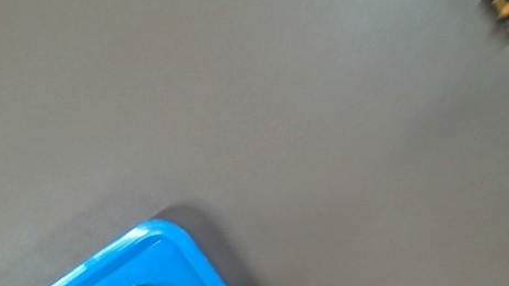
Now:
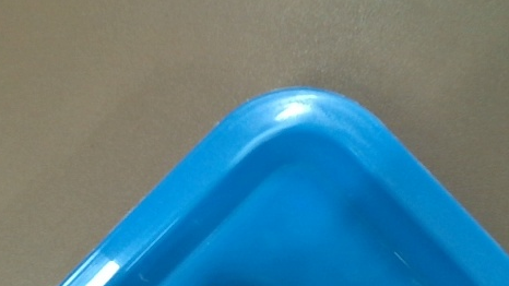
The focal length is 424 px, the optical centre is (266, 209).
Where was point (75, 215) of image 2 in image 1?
[74, 240]
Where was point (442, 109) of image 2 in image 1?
[232, 228]
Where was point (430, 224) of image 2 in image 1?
[202, 279]
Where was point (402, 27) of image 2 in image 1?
[220, 191]
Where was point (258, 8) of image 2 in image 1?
[160, 171]
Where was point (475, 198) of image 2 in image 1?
[241, 266]
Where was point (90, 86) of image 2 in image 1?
[86, 189]
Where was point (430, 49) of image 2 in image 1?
[230, 202]
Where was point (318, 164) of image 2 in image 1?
[172, 243]
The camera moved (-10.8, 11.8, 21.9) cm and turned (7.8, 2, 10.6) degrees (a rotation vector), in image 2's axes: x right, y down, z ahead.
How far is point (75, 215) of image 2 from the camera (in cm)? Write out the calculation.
Match in image 1: (74, 240)
Lens distortion: small
Corrected for the turn = (74, 240) rotated by (-7.8, -2, -10.6) degrees = (66, 338)
Parallax in y = 338 - 215 = 123 px
Pixels from centre = 338 - 209 = 129 px
Depth = (focal length * move down - pixels from centre * move ahead) / parallax = (424 * 11.8 - 129 * 21.9) / 123 = (5003.2 - 2825.1) / 123 = 2178.1 / 123 = 17.7 cm
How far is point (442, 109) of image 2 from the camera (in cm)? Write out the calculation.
Match in image 1: (232, 228)
Lens distortion: small
Corrected for the turn = (232, 228) rotated by (-7.8, -2, -10.6) degrees = (226, 294)
Parallax in x = 226 - 442 = -216 px
Pixels from centre = 226 - 266 = -40 px
Depth = (focal length * move right - pixels from centre * move ahead) / parallax = (424 * (-10.8) - (-40) * 21.9) / (-216) = (-4579.2 - (-876)) / (-216) = -3703.2 / (-216) = 17.1 cm
